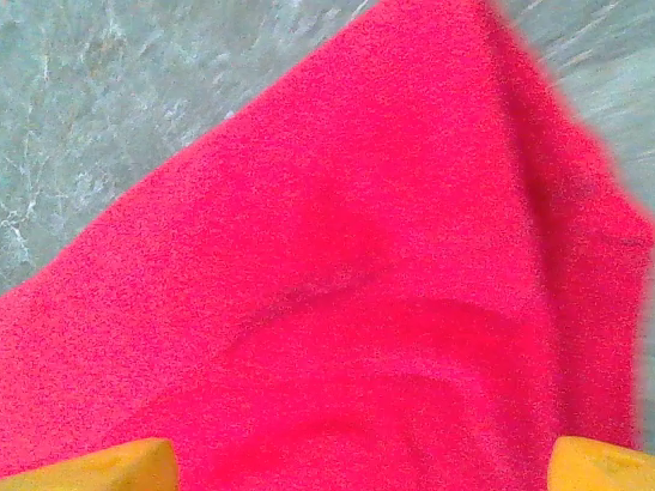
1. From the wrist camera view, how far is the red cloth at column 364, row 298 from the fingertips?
~5.5cm.
